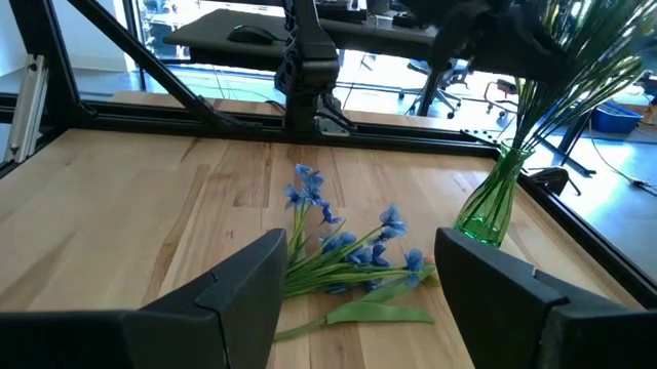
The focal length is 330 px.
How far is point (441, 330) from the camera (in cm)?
30.0
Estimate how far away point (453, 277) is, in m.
0.092
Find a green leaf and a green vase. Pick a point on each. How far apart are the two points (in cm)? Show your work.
Green leaf: pixel (354, 312), depth ≈ 29.5 cm
Green vase: pixel (485, 215), depth ≈ 39.7 cm
Difference across the image ≈ 17.9 cm
Depth difference = 39.7 − 29.5 = 10.2 cm
Distance = √(difference across the image² + depth difference²) = √(17.9² + 10.2²) = 20.6 cm
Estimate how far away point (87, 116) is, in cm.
50.8
